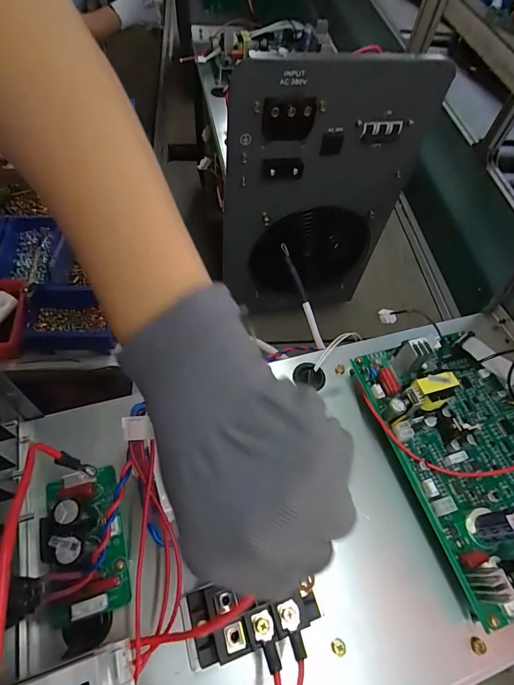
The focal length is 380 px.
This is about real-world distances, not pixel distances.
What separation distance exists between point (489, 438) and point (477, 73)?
67.41 inches

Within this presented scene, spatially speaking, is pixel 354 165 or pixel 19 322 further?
pixel 19 322

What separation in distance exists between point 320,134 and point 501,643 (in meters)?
0.503

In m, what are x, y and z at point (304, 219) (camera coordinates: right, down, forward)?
(0.072, -0.183, 0.570)

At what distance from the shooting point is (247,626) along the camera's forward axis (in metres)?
0.227

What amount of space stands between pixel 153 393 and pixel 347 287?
62.5 centimetres

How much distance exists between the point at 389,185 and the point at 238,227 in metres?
0.224

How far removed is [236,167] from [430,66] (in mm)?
240

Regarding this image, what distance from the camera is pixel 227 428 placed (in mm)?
148

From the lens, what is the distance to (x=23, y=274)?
0.726 metres

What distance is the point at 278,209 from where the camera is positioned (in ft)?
1.794

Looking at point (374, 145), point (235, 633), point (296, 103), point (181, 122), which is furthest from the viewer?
point (181, 122)

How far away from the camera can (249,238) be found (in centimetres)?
58.9

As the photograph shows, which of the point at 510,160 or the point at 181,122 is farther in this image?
the point at 510,160

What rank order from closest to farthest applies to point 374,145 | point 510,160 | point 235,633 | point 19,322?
point 235,633 < point 374,145 < point 19,322 < point 510,160

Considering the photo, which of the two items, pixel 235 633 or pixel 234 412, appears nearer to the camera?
pixel 234 412

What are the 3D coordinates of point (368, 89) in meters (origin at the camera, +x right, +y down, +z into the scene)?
(0.125, -0.283, 0.428)

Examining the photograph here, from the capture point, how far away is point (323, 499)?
14.1 cm

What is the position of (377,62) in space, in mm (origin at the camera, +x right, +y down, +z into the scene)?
(128, -299, 409)

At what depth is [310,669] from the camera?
25.7 centimetres

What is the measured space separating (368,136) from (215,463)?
472mm

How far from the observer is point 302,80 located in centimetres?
40.6

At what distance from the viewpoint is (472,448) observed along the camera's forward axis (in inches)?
12.11
